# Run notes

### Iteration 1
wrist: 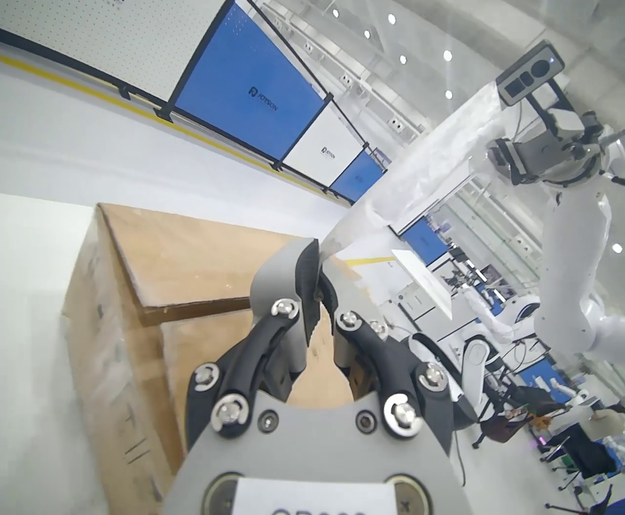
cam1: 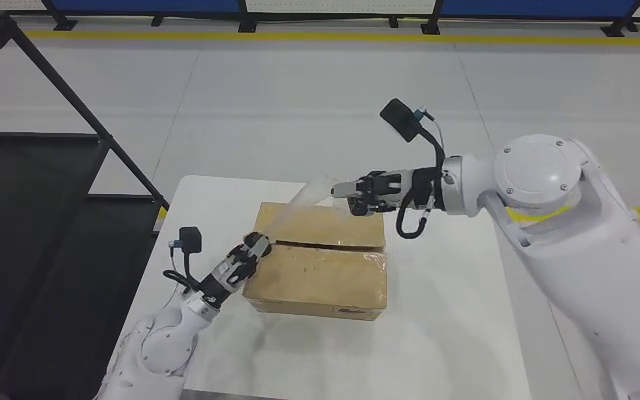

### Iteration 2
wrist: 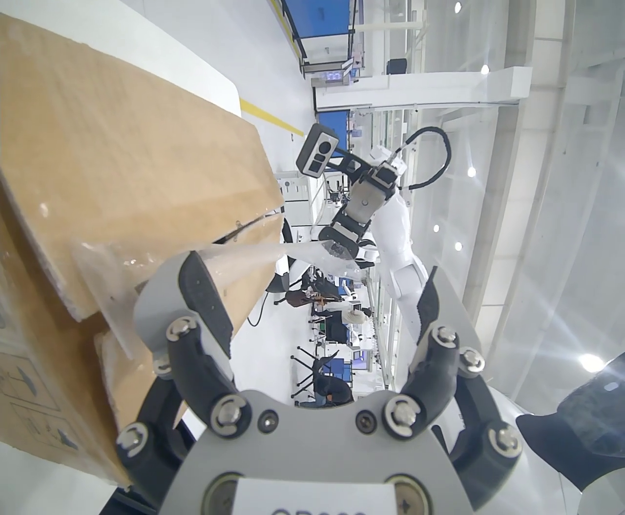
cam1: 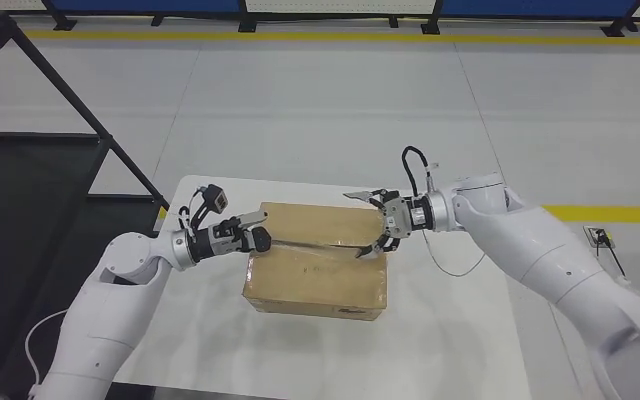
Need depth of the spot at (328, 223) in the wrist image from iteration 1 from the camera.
342cm
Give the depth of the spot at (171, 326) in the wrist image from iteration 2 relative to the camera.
8cm
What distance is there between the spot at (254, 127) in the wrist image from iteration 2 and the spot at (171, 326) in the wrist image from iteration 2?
32cm
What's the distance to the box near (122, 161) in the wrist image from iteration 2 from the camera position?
11cm
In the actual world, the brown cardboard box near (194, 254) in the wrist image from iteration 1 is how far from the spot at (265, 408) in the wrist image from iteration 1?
16cm
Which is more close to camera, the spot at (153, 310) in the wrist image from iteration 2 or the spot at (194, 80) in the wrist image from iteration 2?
the spot at (153, 310) in the wrist image from iteration 2
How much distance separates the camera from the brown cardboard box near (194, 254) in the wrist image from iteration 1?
19cm
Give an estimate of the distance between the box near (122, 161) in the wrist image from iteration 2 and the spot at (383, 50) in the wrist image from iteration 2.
678cm
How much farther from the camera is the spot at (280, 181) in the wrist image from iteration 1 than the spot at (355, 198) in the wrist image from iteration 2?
276cm
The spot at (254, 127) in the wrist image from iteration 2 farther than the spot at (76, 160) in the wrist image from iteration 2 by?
23cm
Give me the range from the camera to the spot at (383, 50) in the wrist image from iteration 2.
492cm
